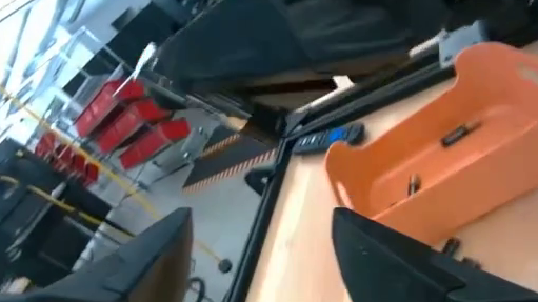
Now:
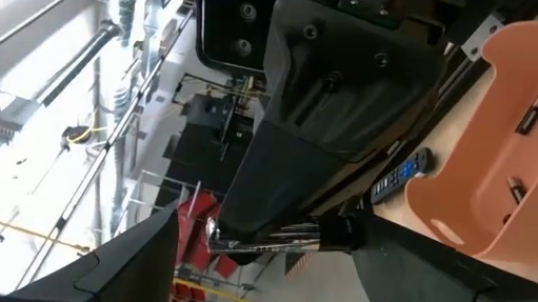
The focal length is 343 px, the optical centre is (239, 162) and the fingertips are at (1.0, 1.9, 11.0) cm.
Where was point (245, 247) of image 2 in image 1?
[176, 92]
